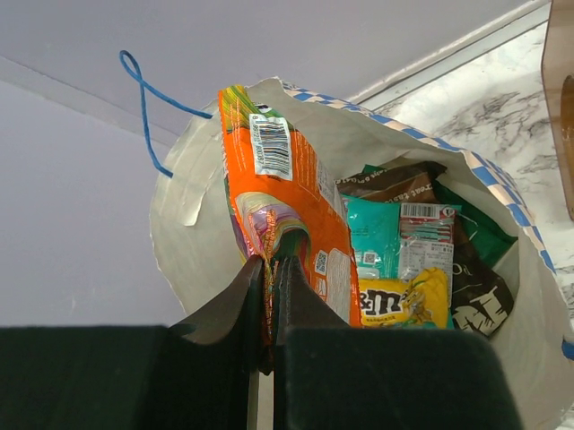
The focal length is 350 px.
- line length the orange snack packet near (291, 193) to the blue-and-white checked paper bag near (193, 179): 9 in.
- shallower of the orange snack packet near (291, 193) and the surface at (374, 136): The orange snack packet near (291, 193).
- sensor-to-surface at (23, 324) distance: 12 in.
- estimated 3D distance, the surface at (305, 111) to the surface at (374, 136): 3 in.
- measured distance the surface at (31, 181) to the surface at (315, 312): 15 in.
